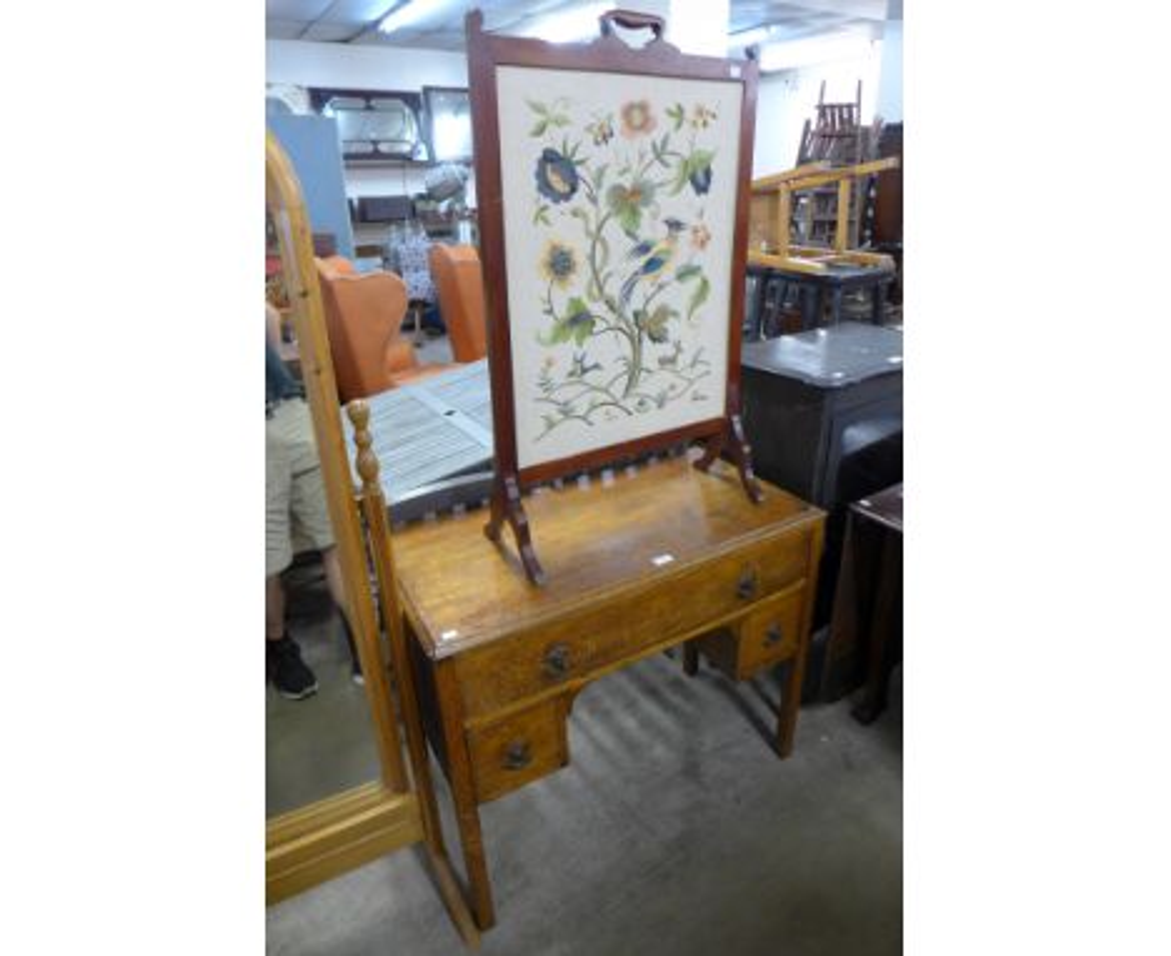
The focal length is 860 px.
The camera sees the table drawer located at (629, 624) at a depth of 1.39 metres.
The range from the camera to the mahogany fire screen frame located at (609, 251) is 1.30 metres.
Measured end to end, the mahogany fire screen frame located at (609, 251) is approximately 0.88 metres.
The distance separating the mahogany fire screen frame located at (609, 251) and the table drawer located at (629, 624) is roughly 0.59 metres.
